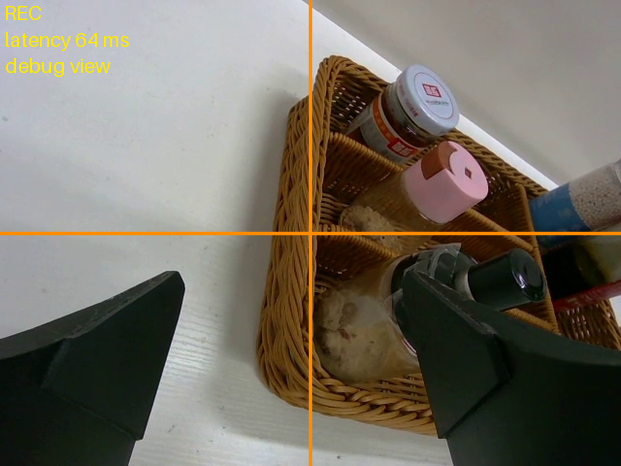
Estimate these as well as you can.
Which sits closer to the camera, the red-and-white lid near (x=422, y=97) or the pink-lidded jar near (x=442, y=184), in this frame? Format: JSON {"answer": "pink-lidded jar"}
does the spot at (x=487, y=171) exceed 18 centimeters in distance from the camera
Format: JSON {"answer": true}
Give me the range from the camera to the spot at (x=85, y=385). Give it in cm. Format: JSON {"answer_cm": 8.8}
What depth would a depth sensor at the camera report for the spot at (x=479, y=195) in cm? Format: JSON {"answer_cm": 24.6}
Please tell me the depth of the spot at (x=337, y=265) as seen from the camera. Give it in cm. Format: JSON {"answer_cm": 27.4}
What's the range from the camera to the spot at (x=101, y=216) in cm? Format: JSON {"answer_cm": 23.0}
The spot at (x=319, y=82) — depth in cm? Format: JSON {"answer_cm": 30.0}
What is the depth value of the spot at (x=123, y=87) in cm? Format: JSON {"answer_cm": 27.6}
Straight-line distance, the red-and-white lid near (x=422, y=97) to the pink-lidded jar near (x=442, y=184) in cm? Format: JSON {"answer_cm": 9.1}
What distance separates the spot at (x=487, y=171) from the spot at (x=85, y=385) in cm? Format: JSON {"answer_cm": 43.7}
